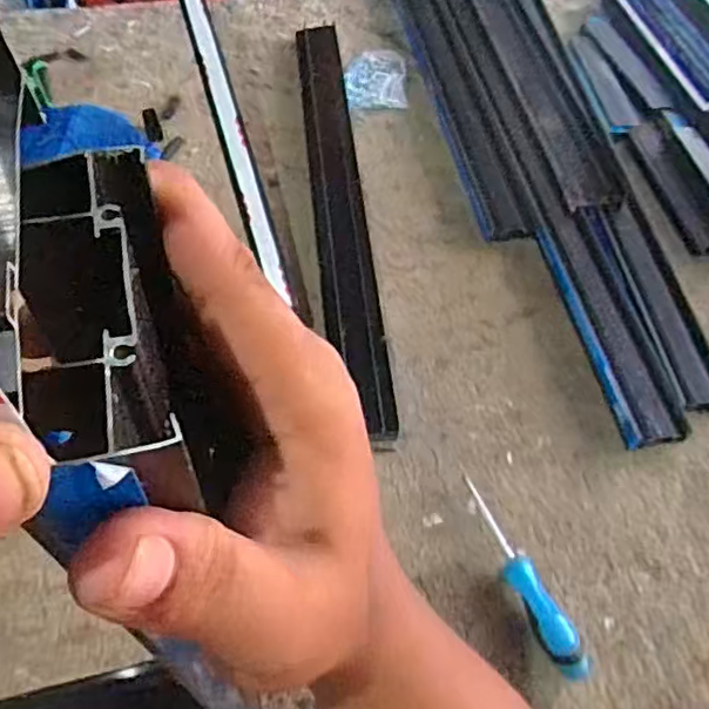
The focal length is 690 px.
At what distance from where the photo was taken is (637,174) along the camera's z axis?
3.144ft

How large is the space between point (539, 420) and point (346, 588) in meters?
0.616

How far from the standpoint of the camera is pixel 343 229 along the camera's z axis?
87.7 cm

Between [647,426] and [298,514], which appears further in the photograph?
[647,426]

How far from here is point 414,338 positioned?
2.696 feet

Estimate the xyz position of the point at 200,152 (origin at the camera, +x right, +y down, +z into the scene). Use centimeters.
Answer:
(-22.3, -29.3, 99.4)

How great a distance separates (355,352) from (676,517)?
38.0 cm

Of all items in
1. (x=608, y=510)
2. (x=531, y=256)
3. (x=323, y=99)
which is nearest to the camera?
(x=608, y=510)

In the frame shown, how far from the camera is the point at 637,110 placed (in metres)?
1.031

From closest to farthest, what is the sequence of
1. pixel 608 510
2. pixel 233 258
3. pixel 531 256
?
1. pixel 233 258
2. pixel 608 510
3. pixel 531 256

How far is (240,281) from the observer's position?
0.536 feet

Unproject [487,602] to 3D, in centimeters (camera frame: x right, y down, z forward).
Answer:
(12.6, 23.4, 64.9)

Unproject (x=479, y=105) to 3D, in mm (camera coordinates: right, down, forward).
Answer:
(192, -383, 1039)

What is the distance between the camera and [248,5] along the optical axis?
3.901 feet

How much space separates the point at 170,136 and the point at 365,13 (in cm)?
44.6

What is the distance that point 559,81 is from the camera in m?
1.063

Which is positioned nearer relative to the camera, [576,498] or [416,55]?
[576,498]

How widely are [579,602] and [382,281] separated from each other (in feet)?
1.401

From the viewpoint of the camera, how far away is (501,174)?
3.137 ft

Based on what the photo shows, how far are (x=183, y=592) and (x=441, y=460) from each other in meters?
0.624

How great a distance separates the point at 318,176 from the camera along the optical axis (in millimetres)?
945

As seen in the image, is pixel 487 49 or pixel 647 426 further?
pixel 487 49

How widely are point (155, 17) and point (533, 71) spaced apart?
654mm
